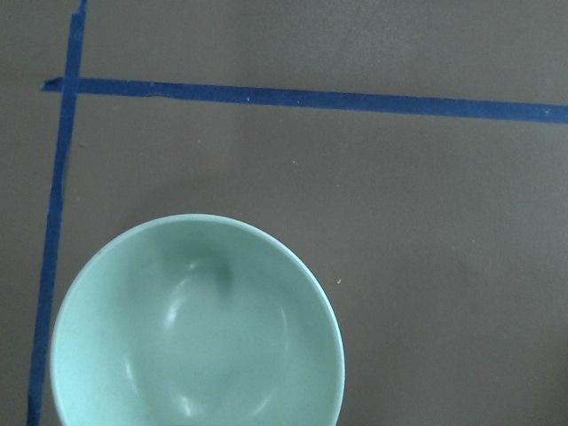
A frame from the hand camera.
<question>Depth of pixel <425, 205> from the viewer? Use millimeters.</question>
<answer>about 233 mm</answer>
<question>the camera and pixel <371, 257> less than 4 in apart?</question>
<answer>no</answer>
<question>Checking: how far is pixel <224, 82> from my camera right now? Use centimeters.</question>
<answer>about 24.6 cm</answer>
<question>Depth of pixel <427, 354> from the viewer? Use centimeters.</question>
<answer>about 23.0 cm</answer>
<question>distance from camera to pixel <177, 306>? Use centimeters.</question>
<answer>about 23.4 cm</answer>
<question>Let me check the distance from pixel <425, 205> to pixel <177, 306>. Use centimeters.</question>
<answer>about 15.2 cm</answer>
